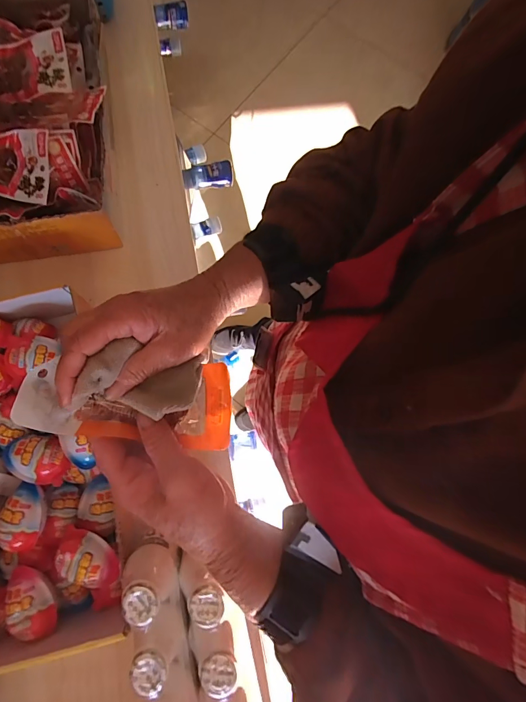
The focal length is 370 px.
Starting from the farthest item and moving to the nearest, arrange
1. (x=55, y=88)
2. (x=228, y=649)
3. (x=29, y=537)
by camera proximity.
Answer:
(x=55, y=88) → (x=29, y=537) → (x=228, y=649)

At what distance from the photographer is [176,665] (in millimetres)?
365

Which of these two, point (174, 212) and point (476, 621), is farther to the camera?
point (174, 212)

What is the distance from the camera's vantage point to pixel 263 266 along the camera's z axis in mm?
314

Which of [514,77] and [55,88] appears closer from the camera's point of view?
[514,77]

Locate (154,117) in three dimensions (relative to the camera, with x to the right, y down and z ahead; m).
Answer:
(-0.191, -0.408, 0.576)

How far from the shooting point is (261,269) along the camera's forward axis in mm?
314

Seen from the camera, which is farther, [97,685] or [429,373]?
[97,685]

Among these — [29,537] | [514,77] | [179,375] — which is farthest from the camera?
[29,537]

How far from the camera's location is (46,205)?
0.383 meters

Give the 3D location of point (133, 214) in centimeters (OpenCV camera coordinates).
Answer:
(-19.4, -20.4, 50.0)

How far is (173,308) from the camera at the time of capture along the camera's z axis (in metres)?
0.276

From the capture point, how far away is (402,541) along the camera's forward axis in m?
0.214

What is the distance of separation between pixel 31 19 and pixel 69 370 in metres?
0.575

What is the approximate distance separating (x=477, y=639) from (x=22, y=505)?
390 mm

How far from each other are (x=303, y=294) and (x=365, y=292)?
58mm

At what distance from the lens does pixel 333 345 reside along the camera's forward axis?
0.835ft

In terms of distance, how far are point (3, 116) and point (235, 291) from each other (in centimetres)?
40.2

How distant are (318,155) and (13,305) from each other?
372 mm

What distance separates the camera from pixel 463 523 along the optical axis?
185 millimetres

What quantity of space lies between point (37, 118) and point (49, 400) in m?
0.370

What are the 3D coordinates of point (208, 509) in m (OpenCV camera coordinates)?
(-0.044, 0.113, 0.279)

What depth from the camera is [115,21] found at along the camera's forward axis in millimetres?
538
